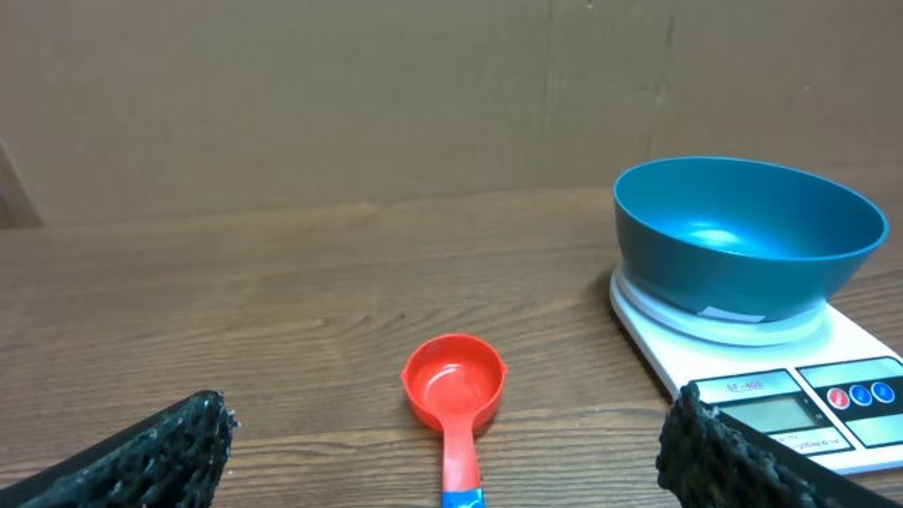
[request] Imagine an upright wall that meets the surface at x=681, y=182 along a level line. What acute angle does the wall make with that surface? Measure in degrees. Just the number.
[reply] 16
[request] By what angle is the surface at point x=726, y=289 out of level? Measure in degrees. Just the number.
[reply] 75
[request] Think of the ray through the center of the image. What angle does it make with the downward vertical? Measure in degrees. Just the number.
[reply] 60
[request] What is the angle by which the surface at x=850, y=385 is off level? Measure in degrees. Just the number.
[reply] 7
